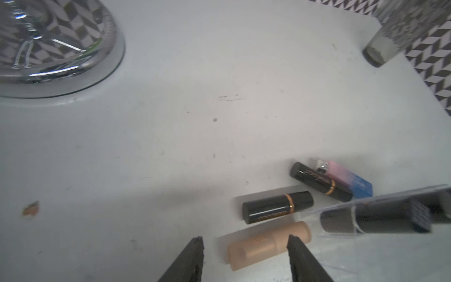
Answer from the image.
> The black lipsticks: nearer than 30 millimetres to the end effector's fingertips?
No.
> Before grasping the beige lipstick, does the gripper need to go left?
No.
> I need the approach-axis distance from the fingertips to the beige lipstick. Answer in mm. No need to be exact. Number only.
32
